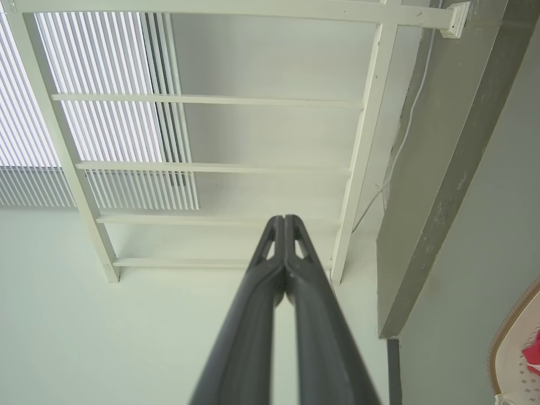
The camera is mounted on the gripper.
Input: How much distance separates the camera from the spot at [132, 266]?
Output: Close to 1.068 m.
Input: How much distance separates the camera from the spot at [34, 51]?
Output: Close to 0.636 m.
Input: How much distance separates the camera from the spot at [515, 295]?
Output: Close to 0.519 m.
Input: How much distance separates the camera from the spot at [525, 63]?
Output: Close to 0.498 m.
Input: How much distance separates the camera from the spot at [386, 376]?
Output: Close to 0.985 m.
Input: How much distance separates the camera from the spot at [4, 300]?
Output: Close to 1.040 m.
